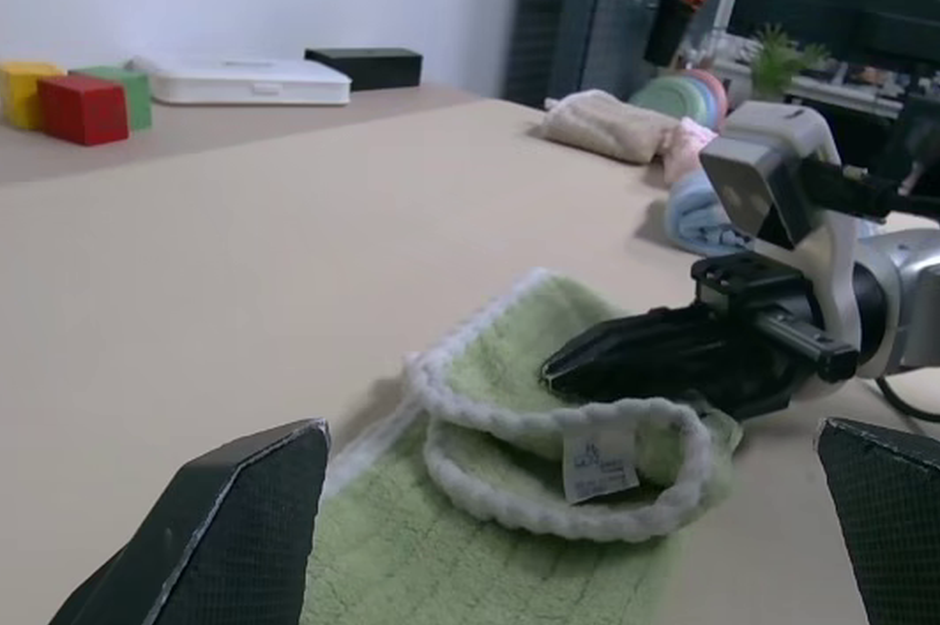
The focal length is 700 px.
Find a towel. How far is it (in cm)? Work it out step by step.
Pixel: (592, 122)
Edges: (547, 107), (663, 141)
Span in pixels = √((663 − 547)² + (141 − 107)²) = 121 px
Actual span ≈ 13.1 cm
Distance = focal length × actual span / span in pixels = 700 × 13.1 / 121 = 75.8 cm
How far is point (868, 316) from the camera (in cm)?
27.5
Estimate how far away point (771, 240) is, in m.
0.260
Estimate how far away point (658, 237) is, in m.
0.529
